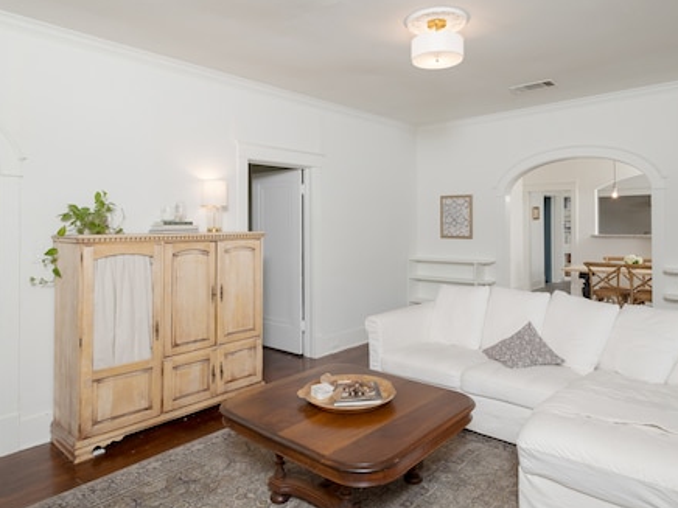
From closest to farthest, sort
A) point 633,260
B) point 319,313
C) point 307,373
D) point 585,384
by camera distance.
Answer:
point 585,384
point 307,373
point 319,313
point 633,260

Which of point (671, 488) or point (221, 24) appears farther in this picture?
point (221, 24)

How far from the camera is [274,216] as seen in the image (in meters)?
5.45

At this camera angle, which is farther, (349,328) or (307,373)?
(349,328)

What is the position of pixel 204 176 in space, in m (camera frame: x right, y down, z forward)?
(-1.14, -0.68, 4.12)

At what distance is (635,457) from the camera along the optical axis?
1917 millimetres

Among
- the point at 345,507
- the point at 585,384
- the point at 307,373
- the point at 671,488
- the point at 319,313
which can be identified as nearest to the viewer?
the point at 671,488

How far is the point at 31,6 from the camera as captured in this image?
115 inches

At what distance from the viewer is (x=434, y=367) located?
336cm

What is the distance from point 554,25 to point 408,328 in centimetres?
248

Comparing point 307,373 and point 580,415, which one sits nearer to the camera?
point 580,415

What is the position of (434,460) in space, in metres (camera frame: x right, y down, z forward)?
(0.58, 1.22, 2.87)

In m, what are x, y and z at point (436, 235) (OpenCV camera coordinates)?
(1.32, -0.26, 6.27)

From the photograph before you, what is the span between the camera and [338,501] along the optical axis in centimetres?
229

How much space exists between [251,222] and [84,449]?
3.12m

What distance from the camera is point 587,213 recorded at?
29.0 ft

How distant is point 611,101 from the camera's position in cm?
466

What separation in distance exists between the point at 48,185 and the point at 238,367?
1892 mm

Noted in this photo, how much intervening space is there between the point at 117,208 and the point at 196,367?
4.31ft

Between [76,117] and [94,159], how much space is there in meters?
0.30

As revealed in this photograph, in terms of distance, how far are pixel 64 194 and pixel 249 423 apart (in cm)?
211

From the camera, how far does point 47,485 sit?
2.82 metres

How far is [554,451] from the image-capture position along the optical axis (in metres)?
2.11
